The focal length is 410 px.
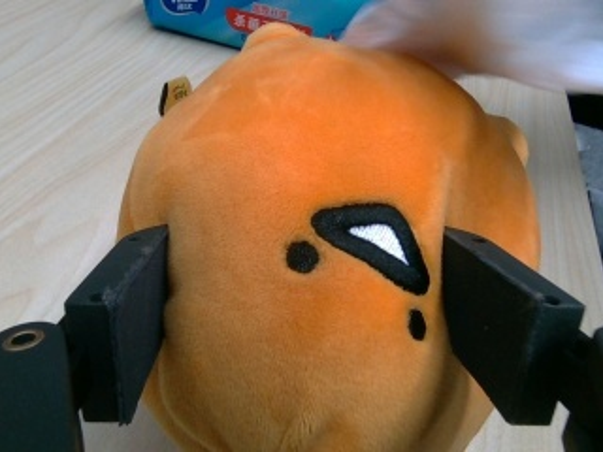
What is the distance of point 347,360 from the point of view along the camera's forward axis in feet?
0.242

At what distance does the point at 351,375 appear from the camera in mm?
73

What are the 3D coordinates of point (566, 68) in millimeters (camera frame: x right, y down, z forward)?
(65, -39, 107)

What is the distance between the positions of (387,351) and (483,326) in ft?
0.060

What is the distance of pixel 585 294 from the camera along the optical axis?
0.209 m

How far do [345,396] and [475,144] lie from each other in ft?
0.210

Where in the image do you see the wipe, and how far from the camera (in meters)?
(524, 36), 0.106 meters

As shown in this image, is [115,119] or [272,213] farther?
[115,119]

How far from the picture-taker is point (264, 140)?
0.082 meters

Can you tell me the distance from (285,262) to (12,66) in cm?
26.7

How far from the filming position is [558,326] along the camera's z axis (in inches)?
2.63

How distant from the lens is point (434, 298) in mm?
85

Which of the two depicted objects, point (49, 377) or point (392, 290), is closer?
point (49, 377)

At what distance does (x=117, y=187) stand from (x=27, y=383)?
0.530ft

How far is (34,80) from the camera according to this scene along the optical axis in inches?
9.32

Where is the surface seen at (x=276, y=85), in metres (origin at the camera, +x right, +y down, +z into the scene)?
(-0.006, -0.031, 0.090)

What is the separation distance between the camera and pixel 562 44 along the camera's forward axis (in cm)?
10.5

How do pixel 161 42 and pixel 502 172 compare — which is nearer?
pixel 502 172
